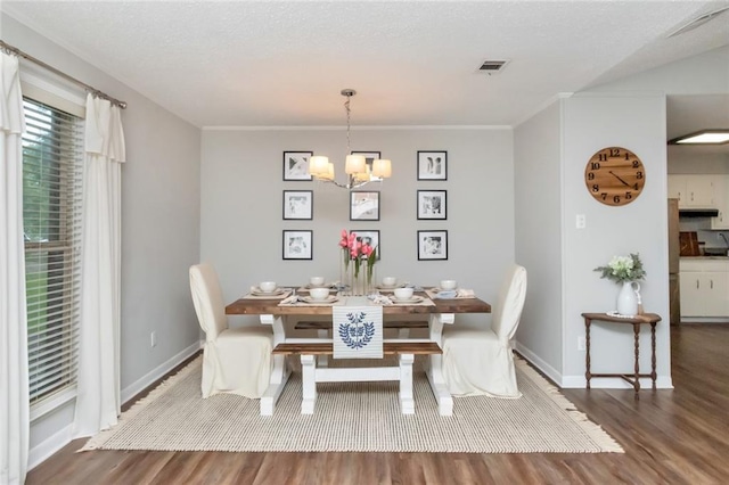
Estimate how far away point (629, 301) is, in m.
3.15
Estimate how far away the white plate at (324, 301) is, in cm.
298.2
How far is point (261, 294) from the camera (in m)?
3.30
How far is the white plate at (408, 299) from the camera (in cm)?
294.5
